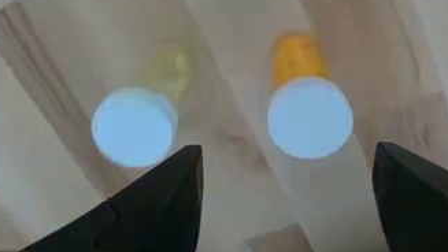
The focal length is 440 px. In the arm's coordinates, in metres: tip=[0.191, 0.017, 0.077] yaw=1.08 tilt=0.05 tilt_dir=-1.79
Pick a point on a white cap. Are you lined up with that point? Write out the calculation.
White cap: pixel (308, 107)
Where the gripper would land: (287, 110)
Gap right in the image ≈ 0.006 m
Gap up in the image ≈ 0.001 m
Image right, in the arm's axes = (cos(yaw), sin(yaw)) = (cos(1.08), sin(1.08)) = (0.471, 0.882)
Image up, in the arm's axes = (-sin(yaw), cos(yaw)) = (-0.882, 0.471)
Move = gap right * image right + gap up * image up = 0.006 * (0.471, 0.882) + 0.001 * (-0.882, 0.471) = (0.002, 0.006) m
Target = tip + move = (0.191, 0.017) + (0.002, 0.006) = (0.193, 0.023) m
Distance to move = sqrt(0.002^2 + 0.006^2) = 0.006 m
Lined up (within 0.02 m)? 0.006 < 0.02, so yes
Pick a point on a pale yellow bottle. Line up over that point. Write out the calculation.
Pale yellow bottle: pixel (136, 117)
Where the gripper would land: (287, 110)
Gap right in the image ≈ -0.047 m
Gap up in the image ≈ -0.001 m
Image right, in the arm's axes = (cos(yaw), sin(yaw)) = (cos(1.08), sin(1.08)) = (0.471, 0.882)
Image up, in the arm's axes = (-sin(yaw), cos(yaw)) = (-0.882, 0.471)
Move = gap right * image right + gap up * image up = -0.047 * (0.471, 0.882) + (-0.001) * (-0.882, 0.471) = (-0.021, -0.042) m
Target = tip + move = (0.191, 0.017) + (-0.021, -0.042) = (0.170, -0.025) m
Distance to move = sqrt((-0.021)^2 + (-0.042)^2) = 0.047 m
Lined up already (within 0.02 m)? 0.047 >= 0.02, so no
